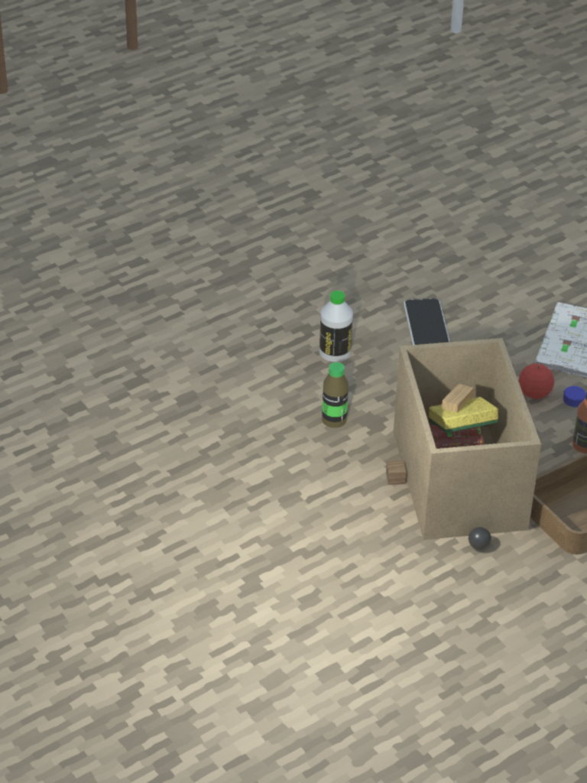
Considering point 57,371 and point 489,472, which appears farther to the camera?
point 57,371

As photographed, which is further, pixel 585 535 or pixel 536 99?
pixel 536 99

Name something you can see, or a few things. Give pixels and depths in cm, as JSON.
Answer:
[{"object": "phone", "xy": [426, 321], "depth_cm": 382.6}, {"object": "cylinder", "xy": [574, 396], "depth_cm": 363.5}]

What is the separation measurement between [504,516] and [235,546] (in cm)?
50.1

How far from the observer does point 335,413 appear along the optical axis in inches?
139.98

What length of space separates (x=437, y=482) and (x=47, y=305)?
1046 mm

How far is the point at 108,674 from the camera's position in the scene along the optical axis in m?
3.099

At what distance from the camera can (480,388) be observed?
3.519 metres

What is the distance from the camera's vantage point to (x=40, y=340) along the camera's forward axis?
12.359 feet

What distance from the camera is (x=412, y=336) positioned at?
378.9 centimetres

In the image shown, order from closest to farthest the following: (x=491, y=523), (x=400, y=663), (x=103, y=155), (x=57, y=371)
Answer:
1. (x=400, y=663)
2. (x=491, y=523)
3. (x=57, y=371)
4. (x=103, y=155)

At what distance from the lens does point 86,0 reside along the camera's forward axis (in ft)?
15.885

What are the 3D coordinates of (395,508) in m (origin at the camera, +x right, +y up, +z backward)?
(0.193, -0.222, -3.414)

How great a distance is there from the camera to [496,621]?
126.23 inches

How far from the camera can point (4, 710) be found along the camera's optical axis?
303.5cm

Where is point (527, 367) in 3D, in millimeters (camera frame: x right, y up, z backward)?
(472, 48, -3638)

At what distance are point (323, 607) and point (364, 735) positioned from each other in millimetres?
292

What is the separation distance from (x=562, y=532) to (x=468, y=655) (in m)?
0.328
